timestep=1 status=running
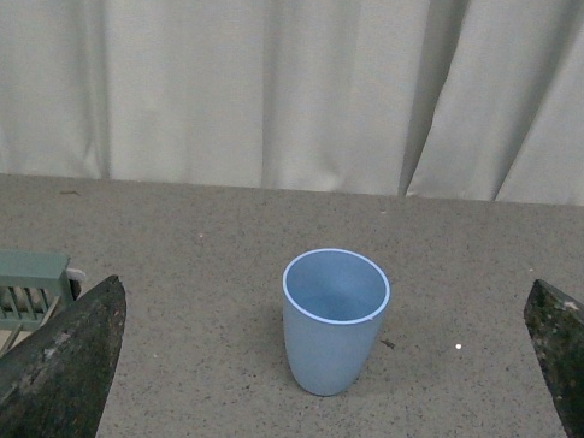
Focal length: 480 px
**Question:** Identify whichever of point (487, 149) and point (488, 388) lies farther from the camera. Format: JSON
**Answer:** {"result": "point (487, 149)"}

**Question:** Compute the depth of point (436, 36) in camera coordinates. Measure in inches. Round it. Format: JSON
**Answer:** {"result_in": 22}

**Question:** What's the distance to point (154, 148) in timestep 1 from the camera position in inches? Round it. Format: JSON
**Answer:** {"result_in": 26}

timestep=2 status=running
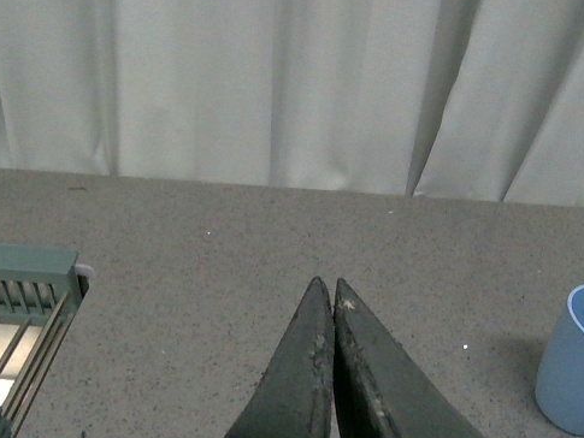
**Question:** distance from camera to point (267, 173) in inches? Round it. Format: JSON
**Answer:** {"result_in": 26}

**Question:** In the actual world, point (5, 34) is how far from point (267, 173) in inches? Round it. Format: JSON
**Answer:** {"result_in": 14}

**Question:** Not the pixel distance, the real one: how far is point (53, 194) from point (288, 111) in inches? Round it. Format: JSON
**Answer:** {"result_in": 13}

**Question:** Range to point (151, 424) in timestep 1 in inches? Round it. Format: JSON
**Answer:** {"result_in": 14}

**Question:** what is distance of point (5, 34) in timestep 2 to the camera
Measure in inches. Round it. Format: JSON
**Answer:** {"result_in": 22}

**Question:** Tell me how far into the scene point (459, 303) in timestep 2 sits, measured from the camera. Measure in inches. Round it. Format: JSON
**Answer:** {"result_in": 20}

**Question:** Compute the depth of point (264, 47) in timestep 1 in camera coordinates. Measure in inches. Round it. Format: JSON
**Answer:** {"result_in": 22}

